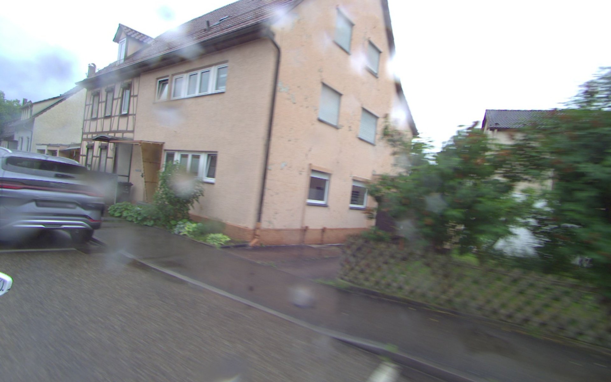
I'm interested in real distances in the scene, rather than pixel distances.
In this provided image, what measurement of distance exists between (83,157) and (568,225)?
20996mm

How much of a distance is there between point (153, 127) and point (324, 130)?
695cm

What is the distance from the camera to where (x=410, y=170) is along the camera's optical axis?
19.4 ft

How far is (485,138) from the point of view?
539cm

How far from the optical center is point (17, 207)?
16.7ft

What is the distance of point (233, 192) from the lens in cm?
923

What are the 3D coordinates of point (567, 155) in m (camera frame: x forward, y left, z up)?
(4.39, -3.65, 0.59)

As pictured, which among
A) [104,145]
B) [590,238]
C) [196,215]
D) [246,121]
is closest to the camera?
[590,238]

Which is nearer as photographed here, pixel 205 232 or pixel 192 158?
pixel 205 232

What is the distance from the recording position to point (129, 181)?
13.6 metres

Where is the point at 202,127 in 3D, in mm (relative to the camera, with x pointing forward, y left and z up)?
(10424, 3456, 2286)

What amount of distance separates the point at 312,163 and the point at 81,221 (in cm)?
652

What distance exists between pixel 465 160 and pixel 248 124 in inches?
235

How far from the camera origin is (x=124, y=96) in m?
14.7

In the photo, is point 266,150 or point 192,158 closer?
point 266,150

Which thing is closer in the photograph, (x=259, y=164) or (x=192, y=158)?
(x=259, y=164)

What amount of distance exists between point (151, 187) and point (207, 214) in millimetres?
3397

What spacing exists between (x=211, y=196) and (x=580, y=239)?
28.8 ft

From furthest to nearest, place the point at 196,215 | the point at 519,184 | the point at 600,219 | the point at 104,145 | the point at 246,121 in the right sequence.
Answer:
the point at 104,145
the point at 196,215
the point at 246,121
the point at 519,184
the point at 600,219

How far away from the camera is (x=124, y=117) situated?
47.2 ft

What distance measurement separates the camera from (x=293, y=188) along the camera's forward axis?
982cm

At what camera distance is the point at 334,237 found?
11.9 meters

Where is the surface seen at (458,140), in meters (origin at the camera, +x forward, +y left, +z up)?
(5.49, -2.65, 1.00)
